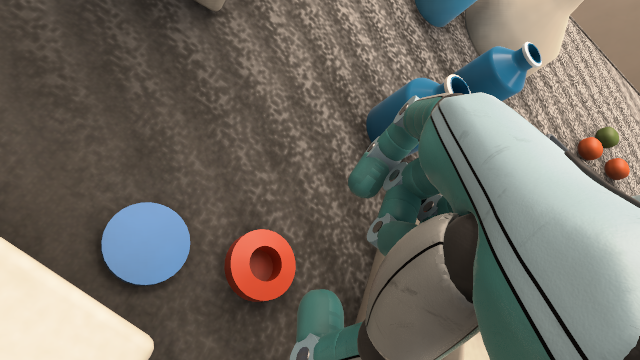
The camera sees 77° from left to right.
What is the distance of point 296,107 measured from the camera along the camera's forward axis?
0.291 metres

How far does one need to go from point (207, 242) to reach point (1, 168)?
10.1 centimetres

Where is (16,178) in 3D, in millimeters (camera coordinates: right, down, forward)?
(-141, -1, 189)

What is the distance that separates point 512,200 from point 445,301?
2.8 centimetres

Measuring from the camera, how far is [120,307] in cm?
19.5

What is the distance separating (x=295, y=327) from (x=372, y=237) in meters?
0.101

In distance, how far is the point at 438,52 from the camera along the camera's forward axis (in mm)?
410

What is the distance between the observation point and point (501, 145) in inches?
4.01

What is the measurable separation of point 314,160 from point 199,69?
0.096m

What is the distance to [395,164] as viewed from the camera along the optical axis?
0.195 metres

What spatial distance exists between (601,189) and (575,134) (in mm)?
515

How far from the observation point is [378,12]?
378mm

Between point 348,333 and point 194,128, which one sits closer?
point 348,333

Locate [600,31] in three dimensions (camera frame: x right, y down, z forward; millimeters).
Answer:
(1351, -715, 1960)

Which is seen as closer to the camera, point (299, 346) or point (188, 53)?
point (299, 346)

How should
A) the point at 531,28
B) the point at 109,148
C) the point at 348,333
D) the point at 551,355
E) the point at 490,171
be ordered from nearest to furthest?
the point at 551,355 < the point at 490,171 < the point at 348,333 < the point at 109,148 < the point at 531,28

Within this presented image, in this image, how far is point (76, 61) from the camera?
220mm

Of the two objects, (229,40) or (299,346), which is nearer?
(299,346)

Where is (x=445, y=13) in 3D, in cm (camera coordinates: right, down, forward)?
(12.4, -16.4, 40.1)

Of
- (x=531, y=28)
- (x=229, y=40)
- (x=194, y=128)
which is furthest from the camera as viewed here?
(x=531, y=28)

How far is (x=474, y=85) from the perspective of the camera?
1.235 feet

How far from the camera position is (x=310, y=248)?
0.261 m

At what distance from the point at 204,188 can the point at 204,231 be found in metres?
0.025
